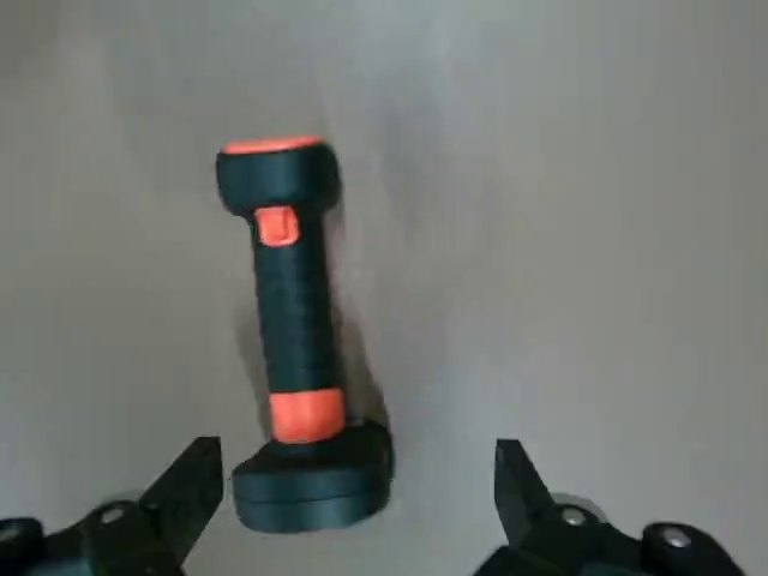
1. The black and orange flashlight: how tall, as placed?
2.9in.
